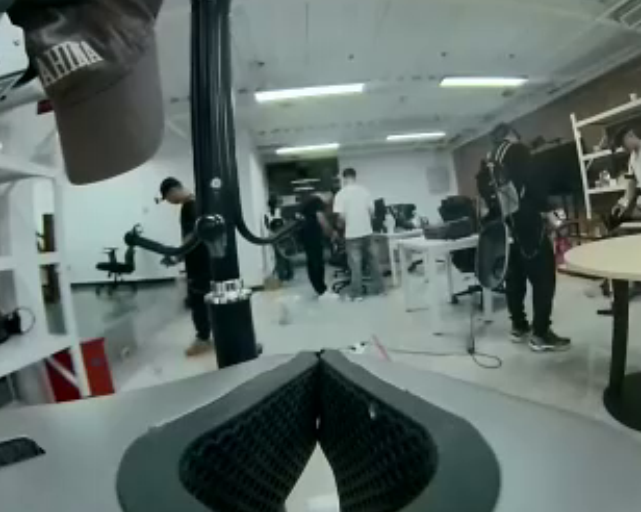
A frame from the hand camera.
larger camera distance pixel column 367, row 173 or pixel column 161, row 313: Pixel column 367, row 173
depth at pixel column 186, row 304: 4.23 m
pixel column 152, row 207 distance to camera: 4.23 m
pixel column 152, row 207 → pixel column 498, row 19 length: 4.91 m
